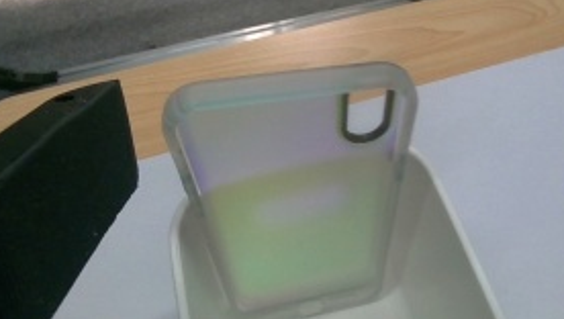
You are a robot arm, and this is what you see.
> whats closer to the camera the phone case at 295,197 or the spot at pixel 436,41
The phone case at 295,197.
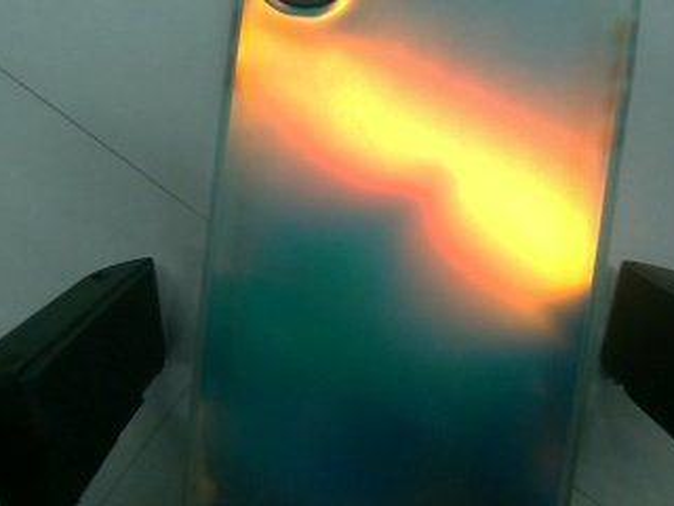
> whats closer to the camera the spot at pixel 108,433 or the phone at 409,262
The spot at pixel 108,433.
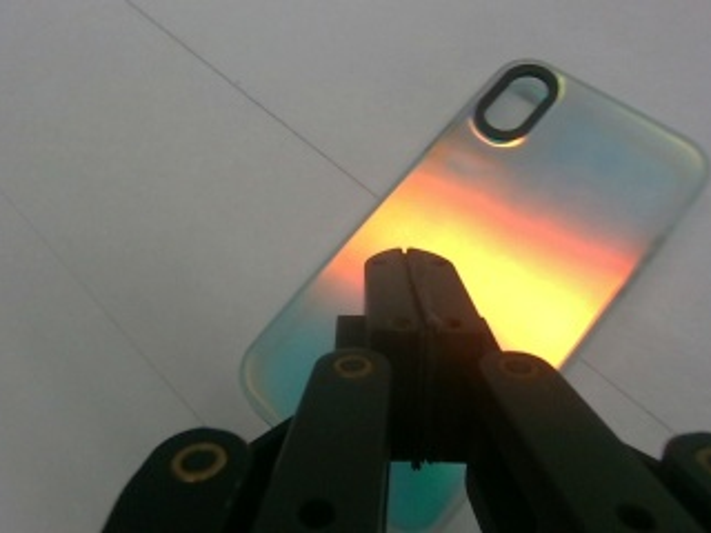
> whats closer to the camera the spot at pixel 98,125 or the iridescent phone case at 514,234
The iridescent phone case at 514,234.
